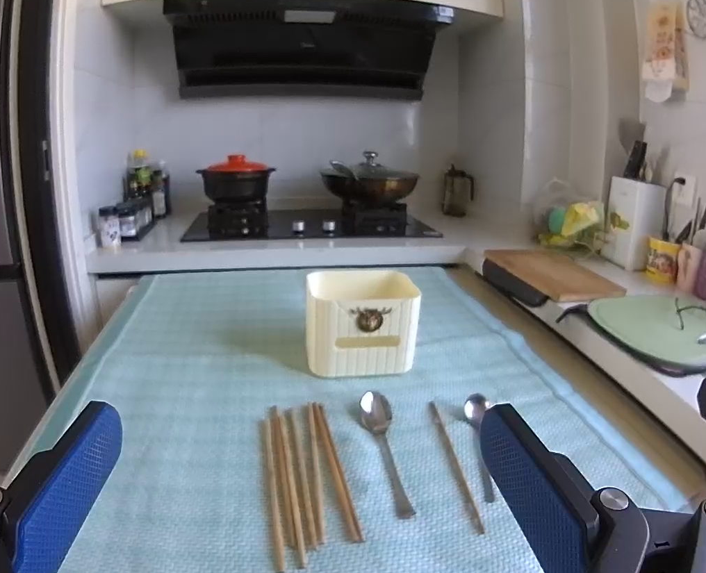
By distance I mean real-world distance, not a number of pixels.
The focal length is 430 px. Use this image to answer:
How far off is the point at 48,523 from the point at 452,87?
1757mm

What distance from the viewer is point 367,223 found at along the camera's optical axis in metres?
1.290

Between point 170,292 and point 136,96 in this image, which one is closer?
point 170,292

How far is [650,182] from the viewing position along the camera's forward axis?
0.991 meters

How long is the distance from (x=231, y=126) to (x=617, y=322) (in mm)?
1347

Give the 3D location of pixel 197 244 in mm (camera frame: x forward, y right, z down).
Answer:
(1064, -402, -109)

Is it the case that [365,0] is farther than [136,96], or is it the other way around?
[136,96]

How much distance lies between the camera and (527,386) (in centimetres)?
61.0

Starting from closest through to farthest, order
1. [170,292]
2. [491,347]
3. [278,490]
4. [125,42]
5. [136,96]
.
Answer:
1. [278,490]
2. [491,347]
3. [170,292]
4. [125,42]
5. [136,96]

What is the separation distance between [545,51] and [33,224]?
150.7 cm

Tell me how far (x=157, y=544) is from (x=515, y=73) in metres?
1.403

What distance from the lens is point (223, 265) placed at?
1.019 meters

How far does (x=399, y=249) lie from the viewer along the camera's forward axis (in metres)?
1.101

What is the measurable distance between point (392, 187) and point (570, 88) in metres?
0.681

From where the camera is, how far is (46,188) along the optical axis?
2.612 ft

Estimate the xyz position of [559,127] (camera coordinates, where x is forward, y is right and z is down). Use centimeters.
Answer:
(117.0, 66.0, -48.8)

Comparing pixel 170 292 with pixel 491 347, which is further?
pixel 170 292

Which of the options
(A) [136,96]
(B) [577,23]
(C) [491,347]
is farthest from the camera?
(A) [136,96]

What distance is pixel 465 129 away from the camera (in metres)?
1.529

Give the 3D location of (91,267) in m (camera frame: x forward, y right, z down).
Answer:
(0.949, -0.662, -0.048)

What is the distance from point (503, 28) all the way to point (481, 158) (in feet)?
1.535

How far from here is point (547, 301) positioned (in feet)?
2.560

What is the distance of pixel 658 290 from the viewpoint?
0.871m
